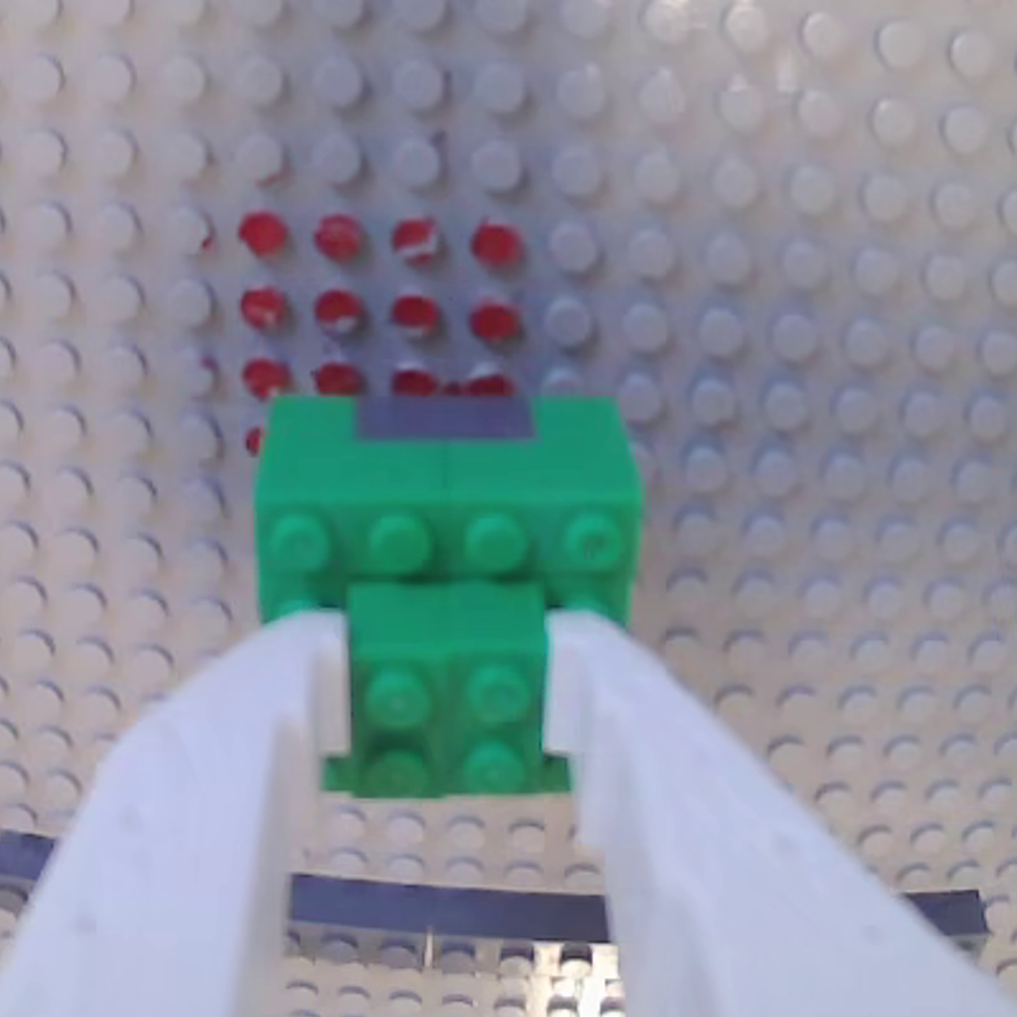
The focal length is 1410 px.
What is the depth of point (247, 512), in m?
0.164
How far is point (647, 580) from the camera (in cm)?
16.1
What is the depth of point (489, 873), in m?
0.186
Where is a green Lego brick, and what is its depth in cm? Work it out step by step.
Position in the image: (451, 654)
Opposite edges: (352, 690), (542, 690)
Apparent span = 542 − 352 = 190 px
Physical span ≈ 1.6 cm
Depth = focal length × physical span / apparent span = 1410 × 1.6 / 190 = 11.9 cm
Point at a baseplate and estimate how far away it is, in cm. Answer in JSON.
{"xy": [67, 143], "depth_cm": 14.7}
